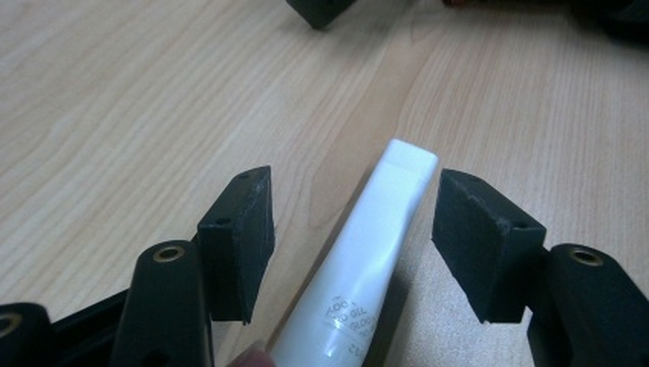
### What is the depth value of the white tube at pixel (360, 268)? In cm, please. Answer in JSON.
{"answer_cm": 9.9}

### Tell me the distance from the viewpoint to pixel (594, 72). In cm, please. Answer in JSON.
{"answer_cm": 17.7}

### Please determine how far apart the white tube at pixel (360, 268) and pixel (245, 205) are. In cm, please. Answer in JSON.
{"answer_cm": 4.2}

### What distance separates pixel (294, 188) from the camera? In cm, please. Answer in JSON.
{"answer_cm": 13.7}

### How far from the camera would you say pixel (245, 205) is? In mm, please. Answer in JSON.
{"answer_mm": 77}

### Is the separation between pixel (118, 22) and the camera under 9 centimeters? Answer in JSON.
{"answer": false}

